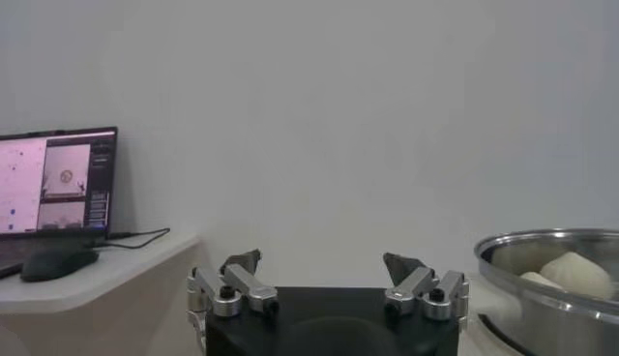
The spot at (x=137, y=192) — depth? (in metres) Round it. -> 0.71 metres
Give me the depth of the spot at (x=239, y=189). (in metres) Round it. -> 0.68 metres
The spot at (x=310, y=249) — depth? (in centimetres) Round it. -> 67 centimetres
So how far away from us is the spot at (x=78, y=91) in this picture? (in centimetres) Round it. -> 71 centimetres
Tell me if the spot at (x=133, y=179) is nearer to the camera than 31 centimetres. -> no
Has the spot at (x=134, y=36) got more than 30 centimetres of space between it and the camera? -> yes
